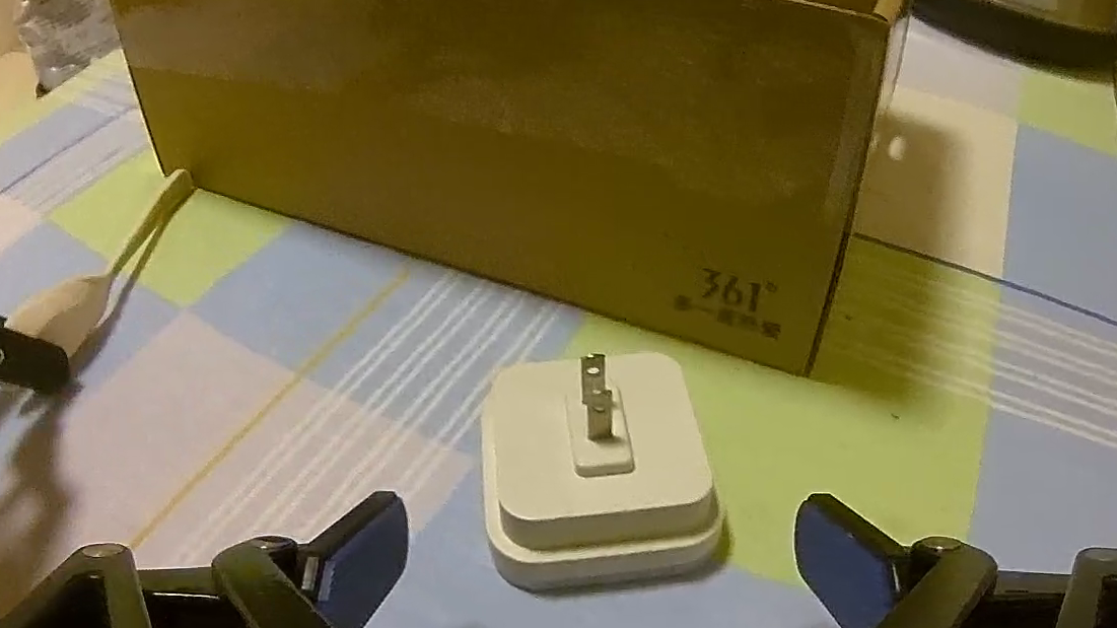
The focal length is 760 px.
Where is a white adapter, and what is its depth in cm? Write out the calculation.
Location: (595, 466)
Endpoints: (585, 358), (610, 580)
Apparent size = sqrt((610 - 585)^2 + (580 - 358)^2) = 223 px
Physical size: about 5.9 cm
Depth = focal length * physical size / apparent size = 760 * 5.9 / 223 = 20.1 cm
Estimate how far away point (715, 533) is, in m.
0.194
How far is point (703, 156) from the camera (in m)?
0.213
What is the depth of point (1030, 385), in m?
0.250
